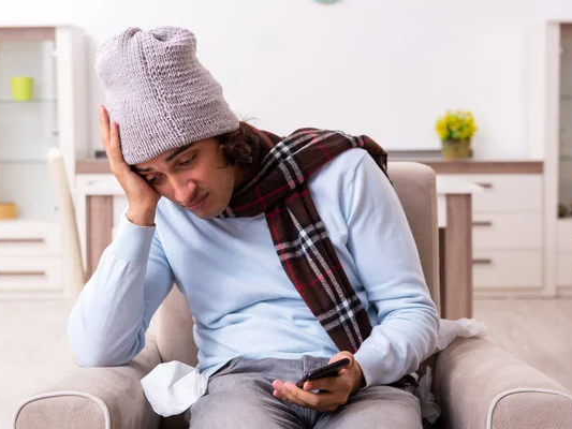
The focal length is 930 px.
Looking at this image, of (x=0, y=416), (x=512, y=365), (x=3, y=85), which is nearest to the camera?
(x=512, y=365)

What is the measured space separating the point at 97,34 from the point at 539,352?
301 centimetres

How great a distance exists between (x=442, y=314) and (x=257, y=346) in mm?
1496

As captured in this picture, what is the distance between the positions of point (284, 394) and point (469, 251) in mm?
1959

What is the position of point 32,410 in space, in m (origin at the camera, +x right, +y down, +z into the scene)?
(-0.38, 0.30, 1.40)

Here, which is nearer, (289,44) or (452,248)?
(452,248)

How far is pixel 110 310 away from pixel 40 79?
3.81m

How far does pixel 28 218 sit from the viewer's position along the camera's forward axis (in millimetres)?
5223

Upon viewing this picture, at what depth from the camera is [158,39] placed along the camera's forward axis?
1524mm

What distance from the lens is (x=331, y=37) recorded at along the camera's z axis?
17.1ft

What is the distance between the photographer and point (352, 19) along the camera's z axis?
5.21 meters

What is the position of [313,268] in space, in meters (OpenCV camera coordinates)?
(0.05, 0.09, 1.60)

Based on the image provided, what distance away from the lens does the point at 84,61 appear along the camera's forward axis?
5.24m

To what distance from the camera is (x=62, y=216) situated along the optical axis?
2.74 meters

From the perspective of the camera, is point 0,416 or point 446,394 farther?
point 0,416

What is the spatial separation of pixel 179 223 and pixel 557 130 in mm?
3605

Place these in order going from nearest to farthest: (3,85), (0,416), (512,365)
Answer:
(512,365)
(0,416)
(3,85)

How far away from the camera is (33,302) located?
16.3ft

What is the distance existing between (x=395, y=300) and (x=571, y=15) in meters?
4.11

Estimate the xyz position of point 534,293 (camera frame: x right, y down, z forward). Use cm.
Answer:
(134, 42, 496)

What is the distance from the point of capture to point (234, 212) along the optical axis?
1652 millimetres

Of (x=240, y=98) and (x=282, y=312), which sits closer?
(x=282, y=312)

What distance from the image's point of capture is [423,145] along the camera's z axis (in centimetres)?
526
